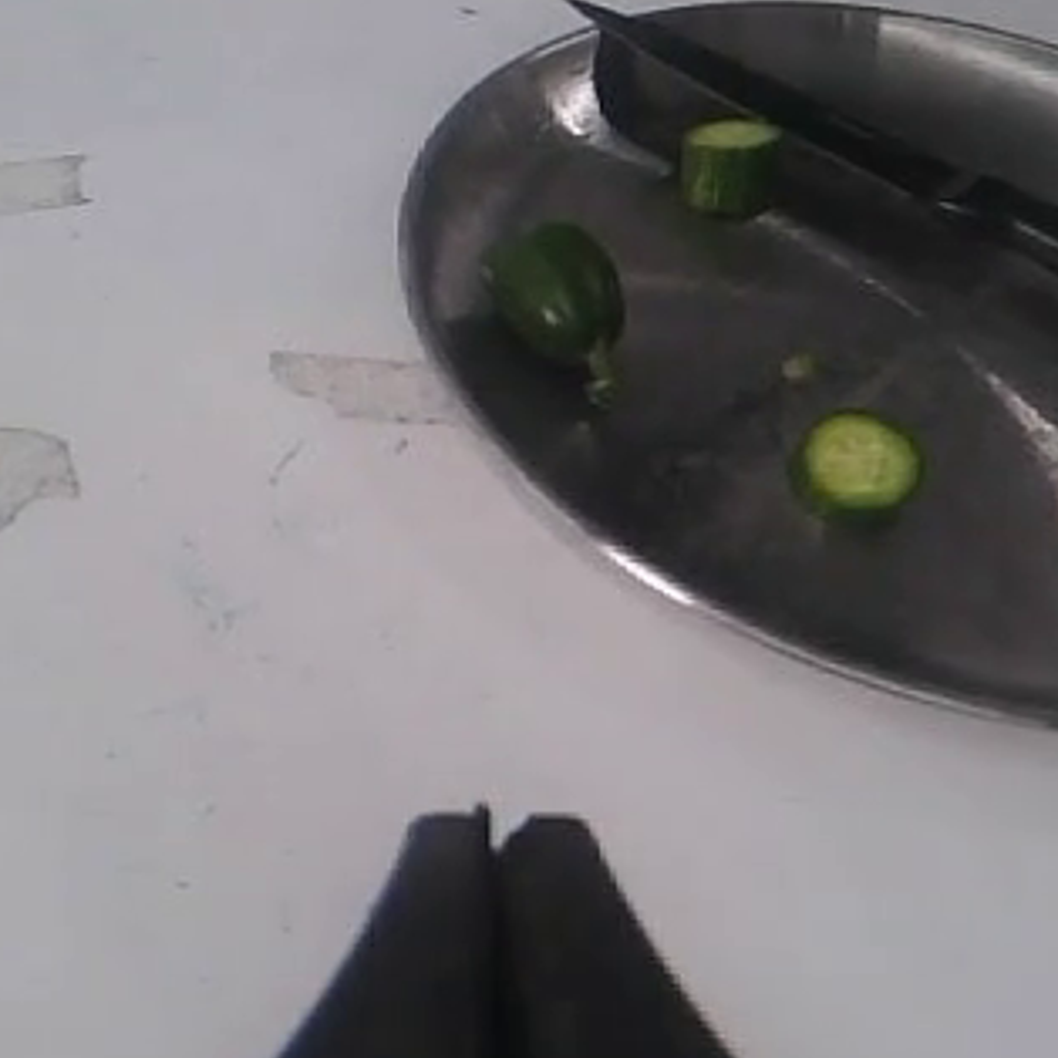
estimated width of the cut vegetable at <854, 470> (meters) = 0.025
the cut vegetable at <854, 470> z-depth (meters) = 0.330
